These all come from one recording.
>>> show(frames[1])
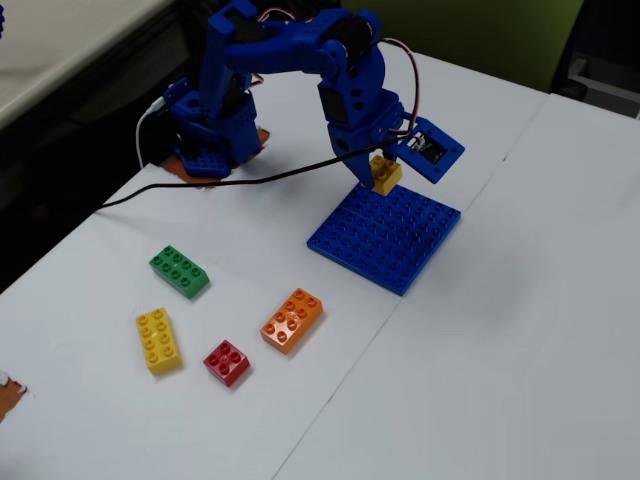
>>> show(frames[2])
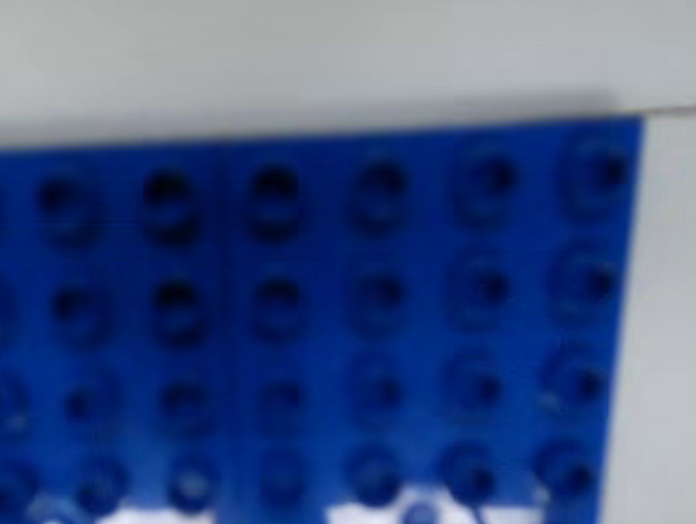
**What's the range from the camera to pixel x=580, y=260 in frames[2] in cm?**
28.3

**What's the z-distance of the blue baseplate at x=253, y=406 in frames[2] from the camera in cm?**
28.8

